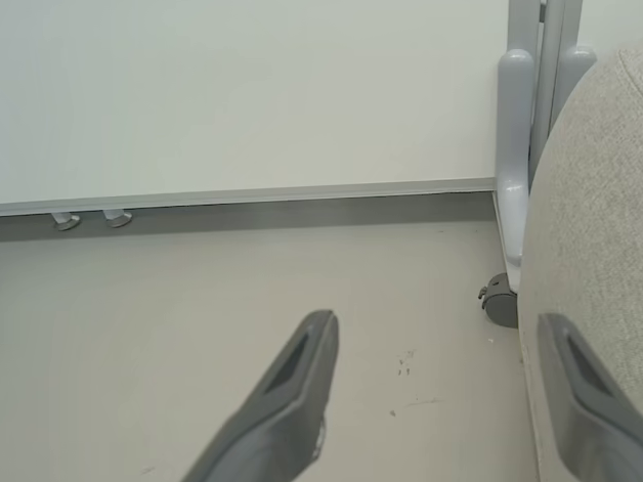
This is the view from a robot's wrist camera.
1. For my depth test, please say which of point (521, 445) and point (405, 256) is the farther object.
point (405, 256)
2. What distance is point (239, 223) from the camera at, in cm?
80.6
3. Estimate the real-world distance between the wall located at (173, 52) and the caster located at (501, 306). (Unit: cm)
46.8
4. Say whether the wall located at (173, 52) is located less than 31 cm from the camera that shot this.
no
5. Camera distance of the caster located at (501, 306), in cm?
52.8
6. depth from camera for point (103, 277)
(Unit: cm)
76.4
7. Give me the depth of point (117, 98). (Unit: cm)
67.4
